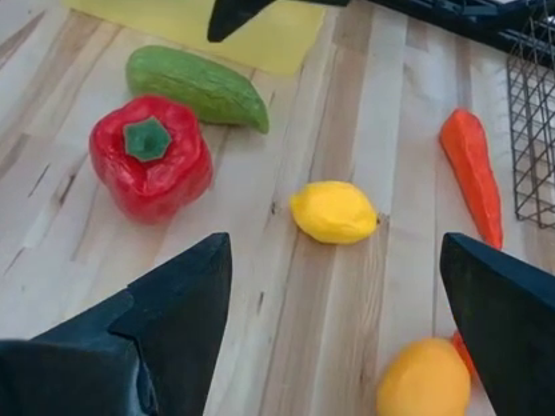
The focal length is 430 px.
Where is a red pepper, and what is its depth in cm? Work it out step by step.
Pixel: (150, 155)
Edges: (121, 108), (184, 203)
Size in pixels = √((184 − 121)² + (203 − 108)²) = 114 px
Actual size ≈ 7.3 cm
Depth = focal length × actual size ÷ size in pixels = 430 × 7.3 ÷ 114 = 27.5 cm
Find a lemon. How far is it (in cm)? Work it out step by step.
Pixel: (334, 211)
Edges: (292, 212), (375, 212)
Size in pixels = 375 − 292 = 83 px
Actual size ≈ 6.4 cm
Depth = focal length × actual size ÷ size in pixels = 430 × 6.4 ÷ 83 = 33.2 cm
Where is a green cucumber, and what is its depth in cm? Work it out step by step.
Pixel: (170, 74)
Edges: (129, 62), (267, 114)
Size in pixels = √((267 − 129)² + (114 − 62)²) = 147 px
Actual size ≈ 12.1 cm
Depth = focal length × actual size ÷ size in pixels = 430 × 12.1 ÷ 147 = 35.4 cm
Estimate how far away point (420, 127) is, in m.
0.45
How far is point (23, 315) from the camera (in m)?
0.27
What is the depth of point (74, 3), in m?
0.41
